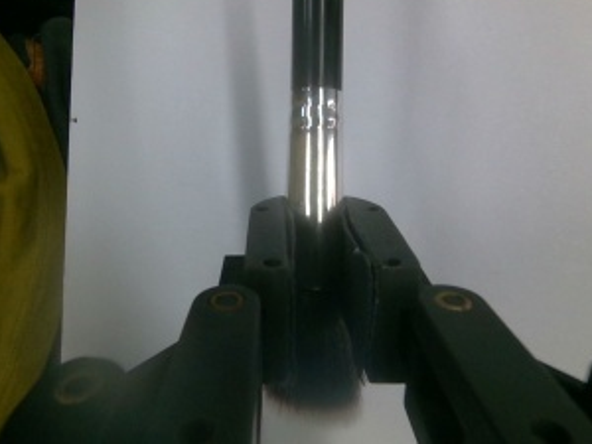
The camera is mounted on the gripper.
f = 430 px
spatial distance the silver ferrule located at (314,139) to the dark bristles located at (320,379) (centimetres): 4.8
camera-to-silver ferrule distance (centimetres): 8.3
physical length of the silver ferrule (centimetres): 2.6
